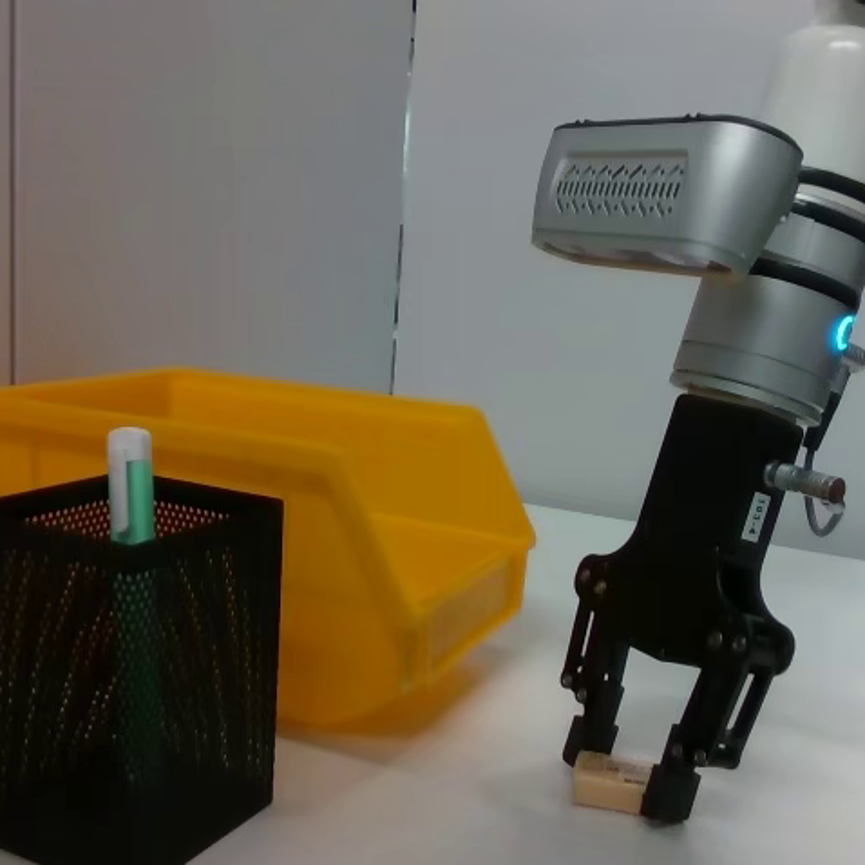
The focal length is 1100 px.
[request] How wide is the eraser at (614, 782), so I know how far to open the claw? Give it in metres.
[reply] 0.027 metres
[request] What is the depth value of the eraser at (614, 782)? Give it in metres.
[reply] 0.403 metres
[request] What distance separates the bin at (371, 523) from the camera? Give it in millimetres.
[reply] 418 millimetres
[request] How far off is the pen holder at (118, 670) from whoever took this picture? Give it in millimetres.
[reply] 322 millimetres
